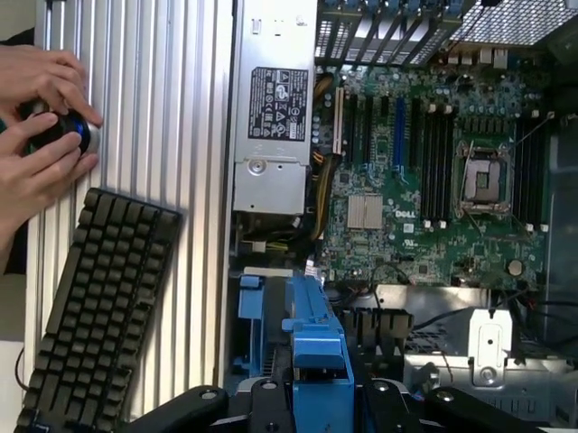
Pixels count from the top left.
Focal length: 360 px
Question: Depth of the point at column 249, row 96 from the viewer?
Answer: 31.5 cm

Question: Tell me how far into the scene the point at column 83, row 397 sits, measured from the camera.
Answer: 45.0 cm

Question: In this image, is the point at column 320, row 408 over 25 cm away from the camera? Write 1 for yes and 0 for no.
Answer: 0

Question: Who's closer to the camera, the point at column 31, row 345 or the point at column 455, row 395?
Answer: The point at column 455, row 395

